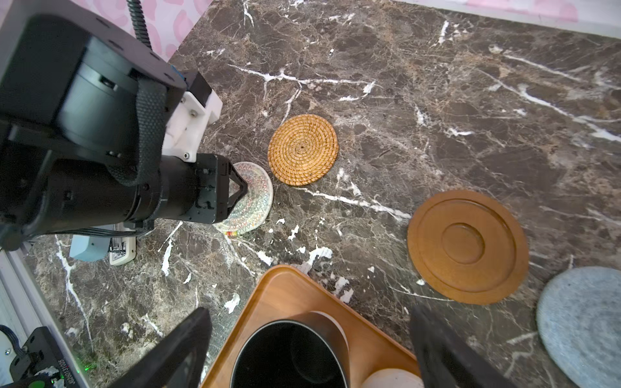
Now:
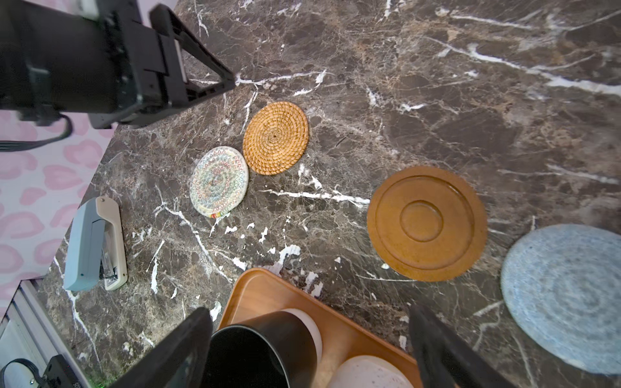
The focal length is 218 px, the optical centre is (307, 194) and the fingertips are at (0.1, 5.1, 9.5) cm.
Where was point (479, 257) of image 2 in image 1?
[517, 286]
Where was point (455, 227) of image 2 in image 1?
[496, 254]
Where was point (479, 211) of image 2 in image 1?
[522, 243]
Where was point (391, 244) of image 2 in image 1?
[430, 262]
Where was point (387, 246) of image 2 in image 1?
[427, 263]
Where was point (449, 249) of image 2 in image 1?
[488, 275]
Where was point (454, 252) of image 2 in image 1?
[493, 278]
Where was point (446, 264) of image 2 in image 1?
[485, 289]
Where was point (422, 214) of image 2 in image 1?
[464, 237]
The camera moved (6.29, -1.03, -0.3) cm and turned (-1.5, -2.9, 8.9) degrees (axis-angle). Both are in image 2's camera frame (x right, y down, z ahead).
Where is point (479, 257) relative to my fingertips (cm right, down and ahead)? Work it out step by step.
Match in image 1: (517, 286)
Lens distortion: small
With the camera's turn undone = (517, 286) rotated by (1.5, 2.9, -8.9) degrees = (549, 248)
Parallax in x = 549 − 479 = 70 px
Pixels from centre = 549 − 307 = 242 px
Depth = (focal length × move right − pixels from centre × move ahead) ÷ parallax = (218 × 6.29 − 242 × (-0.3)) ÷ 70 = (1371.22 − (-72.6)) ÷ 70 = 1443.82 ÷ 70 = 20.6 cm
Right of the camera ≈ 16.3 cm
Down from the camera ≈ 5.5 cm
From the fingertips = (right, down, depth) − fingertips = (16.3, 5.5, 20.6) − (0.1, 5.1, 9.5) = (16.2, 0.4, 11.1) cm
Between the fingers? no
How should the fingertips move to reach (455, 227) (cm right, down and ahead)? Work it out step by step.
Match in image 1: (496, 254)
Lens distortion: small
With the camera's turn undone = (496, 254) rotated by (1.5, 2.9, -8.9) degrees = (522, 219)
Parallax in x = 522 − 455 = 67 px
Pixels from centre = 522 − 307 = 215 px
Depth = (focal length × move right − pixels from centre × move ahead) ÷ parallax = (218 × 6.29 − 215 × (-0.3)) ÷ 67 = (1371.22 − (-64.5)) ÷ 67 = 1435.72 ÷ 67 = 21.4 cm
Right of the camera ≈ 14.6 cm
Down from the camera ≈ 3.0 cm
From the fingertips = (right, down, depth) − fingertips = (14.6, 3.0, 21.4) − (0.1, 5.1, 9.5) = (14.5, -2.1, 11.9) cm
Between the fingers? no
